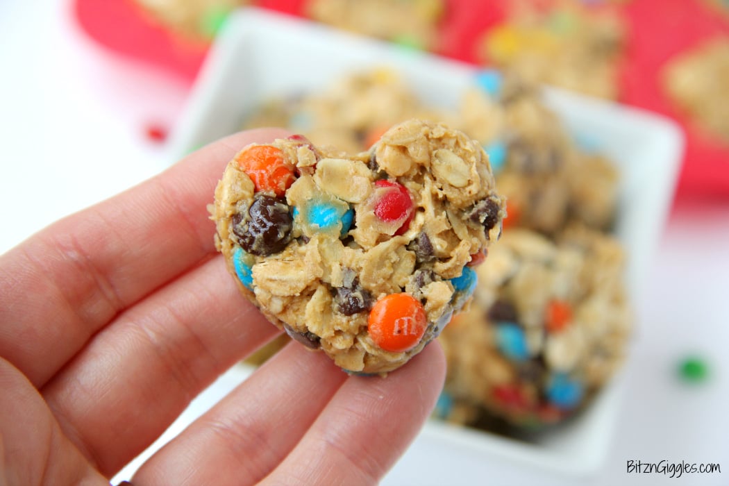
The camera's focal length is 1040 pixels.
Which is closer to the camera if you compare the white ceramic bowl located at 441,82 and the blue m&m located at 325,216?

the blue m&m

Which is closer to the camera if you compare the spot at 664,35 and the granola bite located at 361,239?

the granola bite located at 361,239

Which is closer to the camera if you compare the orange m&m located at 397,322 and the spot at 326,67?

the orange m&m located at 397,322

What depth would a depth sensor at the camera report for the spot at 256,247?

220mm

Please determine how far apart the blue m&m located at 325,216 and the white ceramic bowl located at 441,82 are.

153mm

